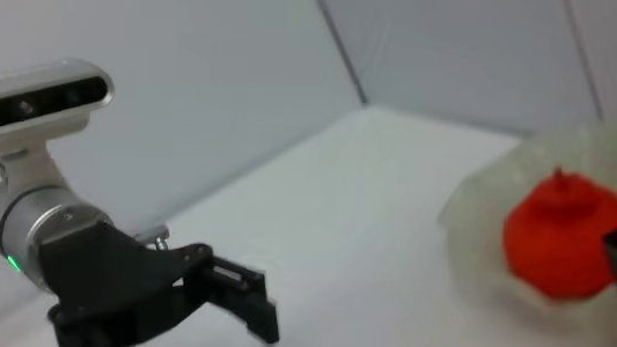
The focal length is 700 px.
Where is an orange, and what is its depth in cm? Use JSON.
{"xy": [558, 238], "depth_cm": 45.6}
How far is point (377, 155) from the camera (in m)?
0.792
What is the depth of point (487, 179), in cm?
54.6
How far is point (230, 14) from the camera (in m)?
0.879
